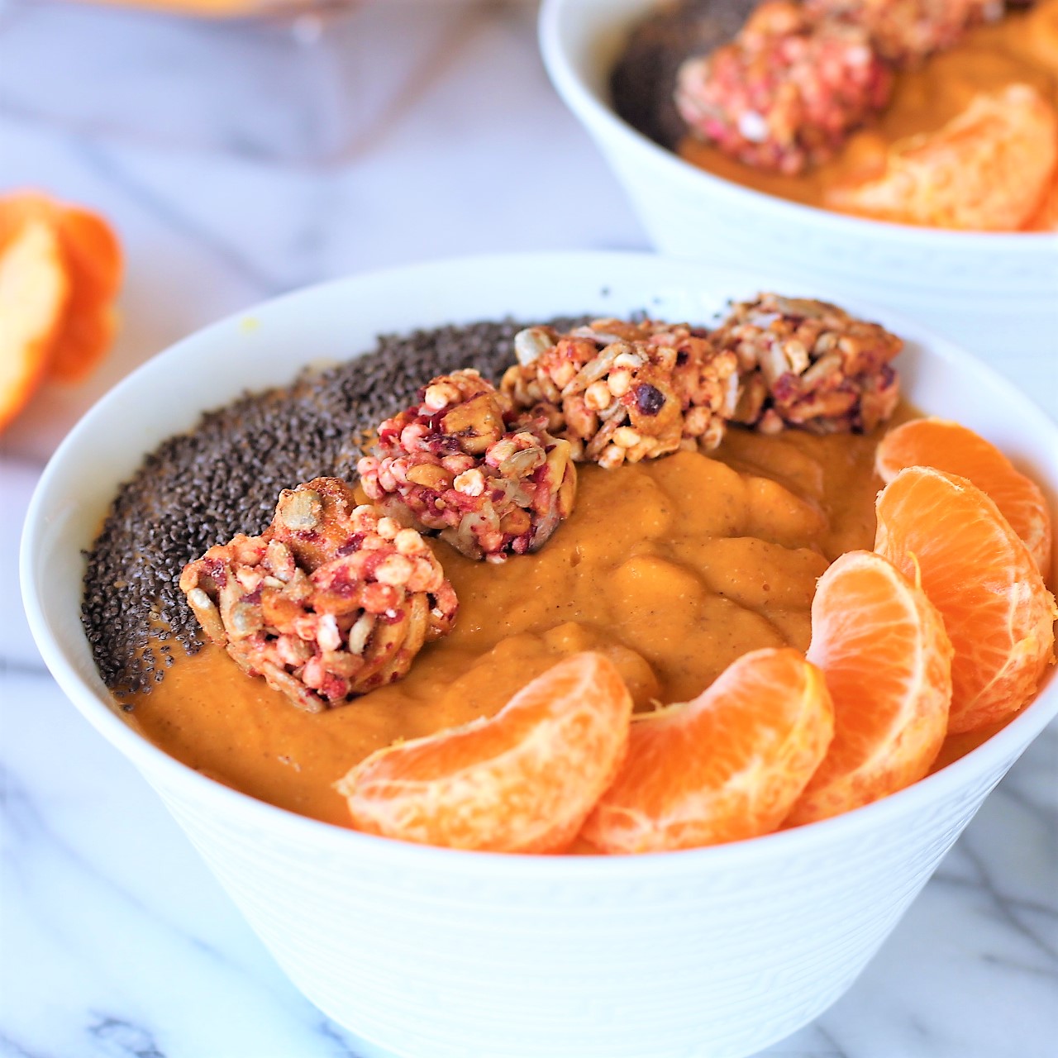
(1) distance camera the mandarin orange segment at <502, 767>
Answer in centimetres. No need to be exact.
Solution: Close to 26 cm.
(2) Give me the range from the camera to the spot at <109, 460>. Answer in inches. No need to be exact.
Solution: Roughly 13 in.
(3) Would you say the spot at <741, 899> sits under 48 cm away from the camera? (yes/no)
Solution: yes
